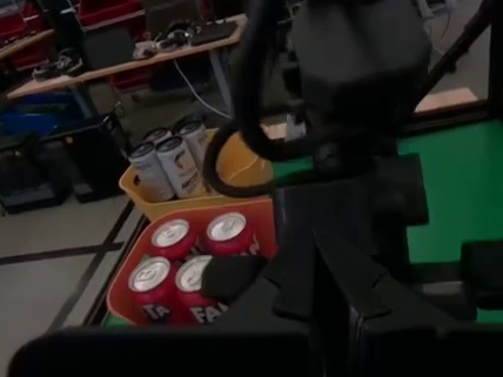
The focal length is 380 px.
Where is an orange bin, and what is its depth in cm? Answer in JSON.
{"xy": [256, 209], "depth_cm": 55.5}
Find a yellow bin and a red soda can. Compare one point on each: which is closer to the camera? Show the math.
Yellow bin: at (246, 170), depth: about 65.4 cm
Red soda can: at (229, 235), depth: about 50.2 cm
Compare the depths: 50.2 < 65.4
Closer: red soda can
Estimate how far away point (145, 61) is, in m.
2.522
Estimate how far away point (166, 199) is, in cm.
74.5
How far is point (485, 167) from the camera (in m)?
0.661
